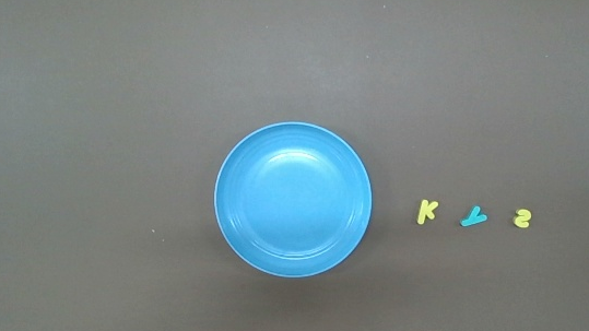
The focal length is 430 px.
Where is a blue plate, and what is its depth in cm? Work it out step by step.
Location: (292, 185)
Endpoints: (214, 199), (370, 199)
Apparent size = 370 - 214 = 156 px
Real size ≈ 19.6 cm
Distance = focal length · real size / apparent size = 430 · 19.6 / 156 = 54.0 cm
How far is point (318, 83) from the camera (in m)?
0.54
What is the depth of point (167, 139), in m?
0.55
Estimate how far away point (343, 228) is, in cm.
54.9
